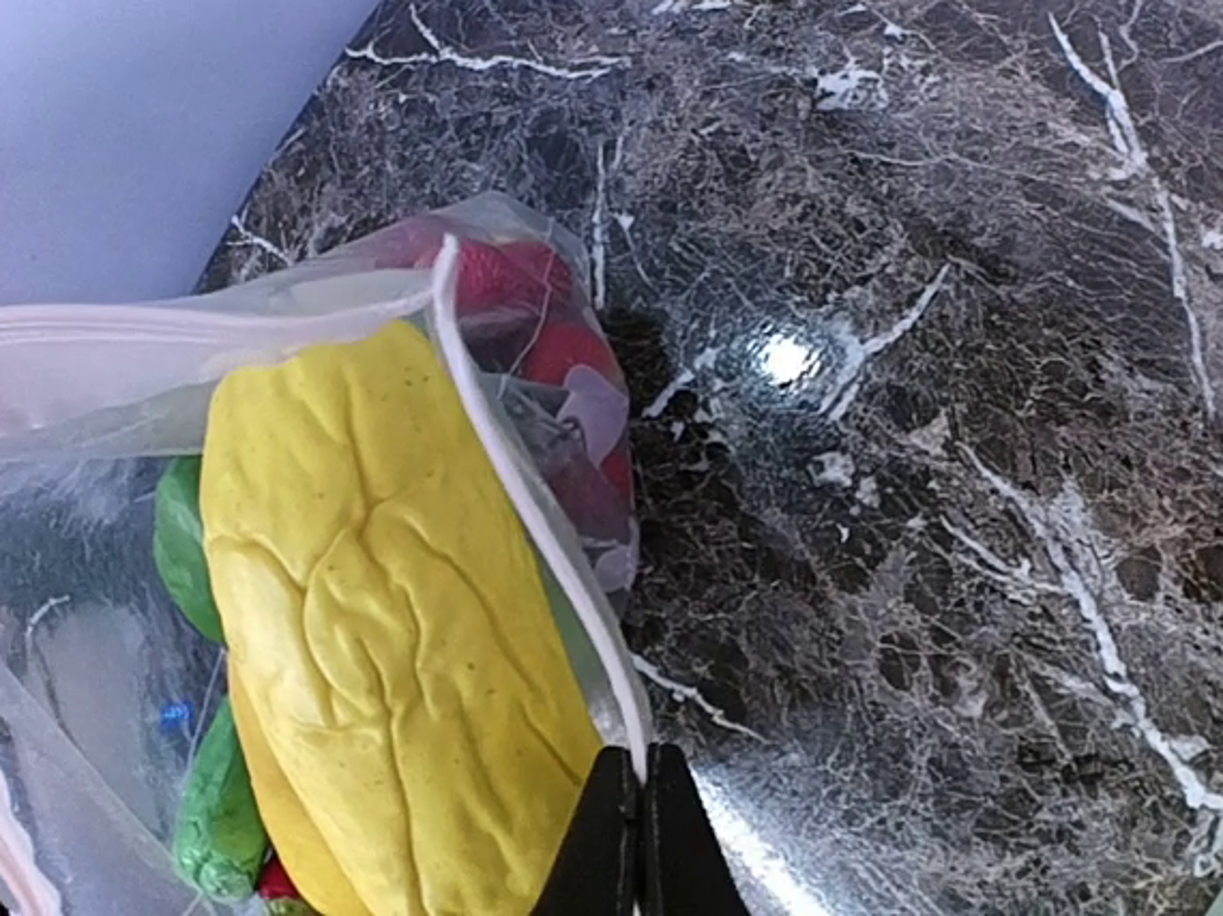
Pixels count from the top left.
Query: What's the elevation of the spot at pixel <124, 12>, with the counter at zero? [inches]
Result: It's 6.3 inches up.
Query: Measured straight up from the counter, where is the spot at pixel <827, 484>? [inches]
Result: It's 0.0 inches up.
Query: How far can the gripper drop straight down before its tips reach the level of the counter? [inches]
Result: The drop is 6.2 inches.
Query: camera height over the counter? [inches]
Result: It's 9.8 inches up.
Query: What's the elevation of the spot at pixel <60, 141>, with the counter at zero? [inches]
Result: It's 6.1 inches up.
